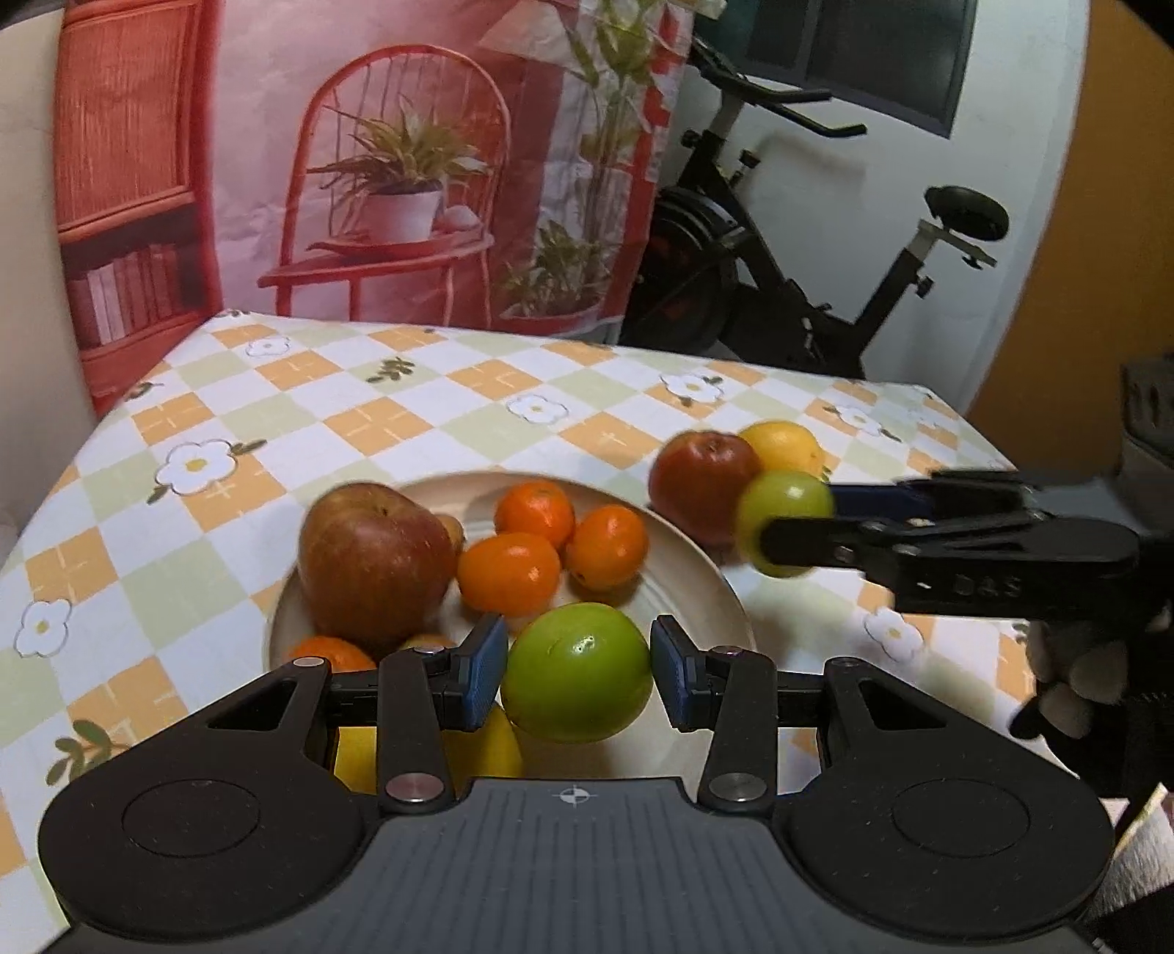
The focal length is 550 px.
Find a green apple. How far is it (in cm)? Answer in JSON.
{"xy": [578, 672], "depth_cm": 13.8}
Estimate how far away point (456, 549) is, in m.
0.238
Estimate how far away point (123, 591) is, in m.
0.198
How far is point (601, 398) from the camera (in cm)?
42.3
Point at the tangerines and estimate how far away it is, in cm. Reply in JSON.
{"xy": [511, 574], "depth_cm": 22.0}
